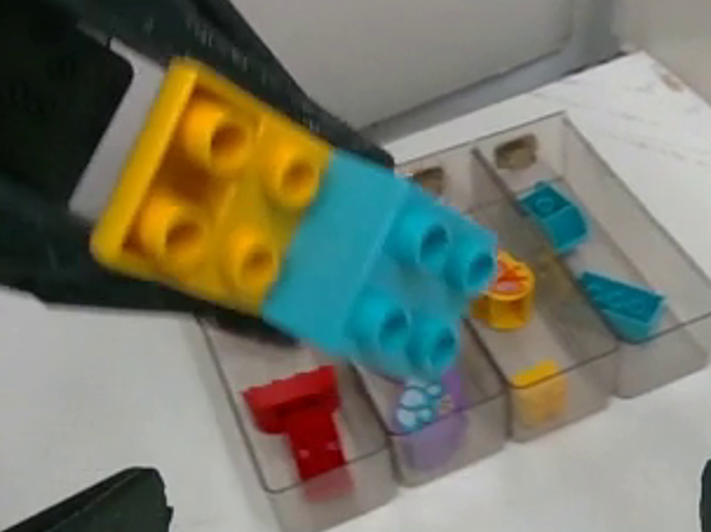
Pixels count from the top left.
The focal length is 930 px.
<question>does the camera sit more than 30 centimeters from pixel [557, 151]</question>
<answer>yes</answer>
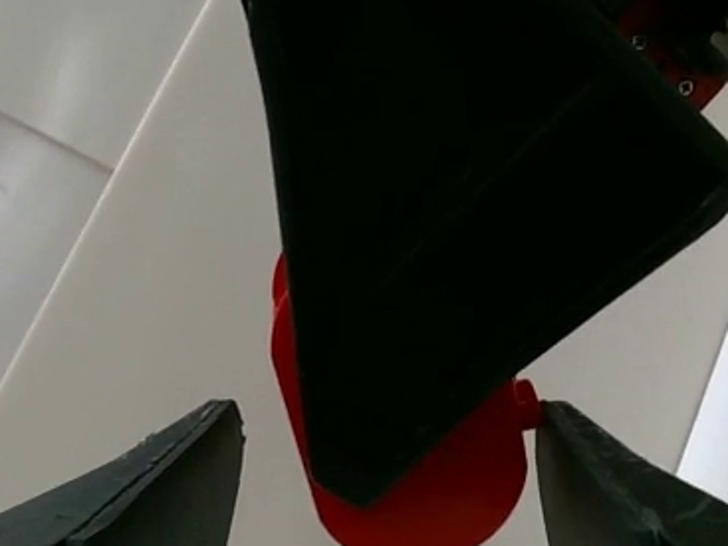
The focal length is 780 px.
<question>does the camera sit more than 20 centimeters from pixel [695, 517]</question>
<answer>no</answer>
